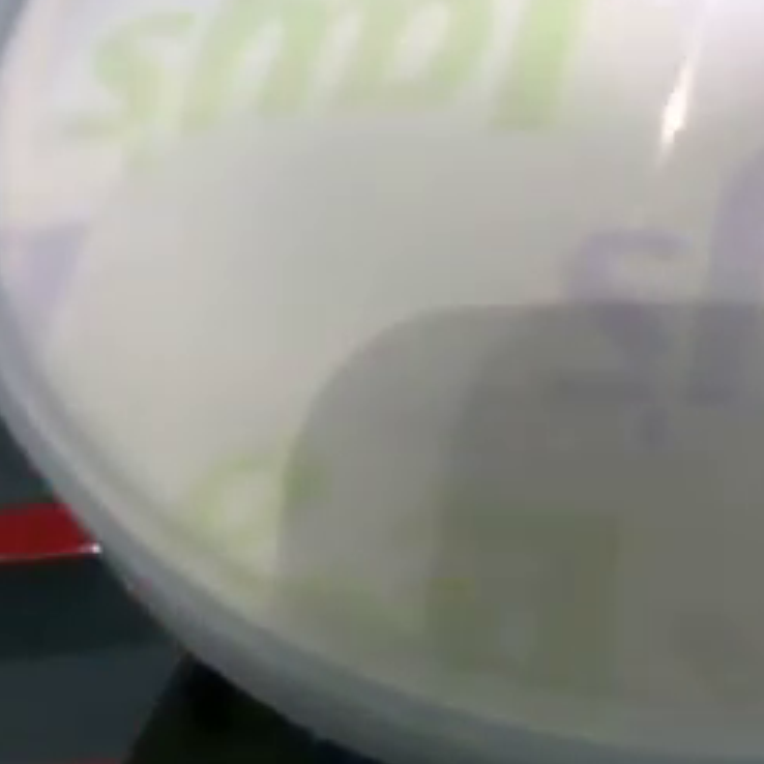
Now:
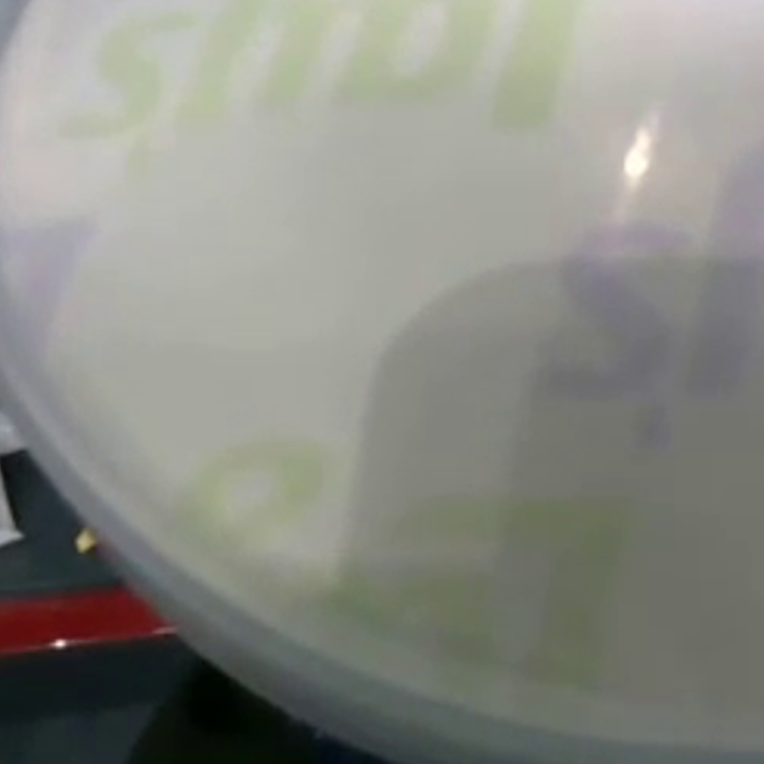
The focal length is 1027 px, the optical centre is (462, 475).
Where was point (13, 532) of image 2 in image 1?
out of view
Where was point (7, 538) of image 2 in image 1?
out of view
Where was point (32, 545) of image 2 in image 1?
out of view
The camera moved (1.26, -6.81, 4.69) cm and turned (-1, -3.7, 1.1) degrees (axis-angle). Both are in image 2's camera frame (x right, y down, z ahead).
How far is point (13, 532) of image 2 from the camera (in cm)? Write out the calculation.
In image 1: out of view, so can't triangulate
Depth by eye ≈ 72.8 cm
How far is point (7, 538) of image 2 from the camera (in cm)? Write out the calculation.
In image 1: out of view, so can't triangulate
Depth by eye ≈ 72.5 cm
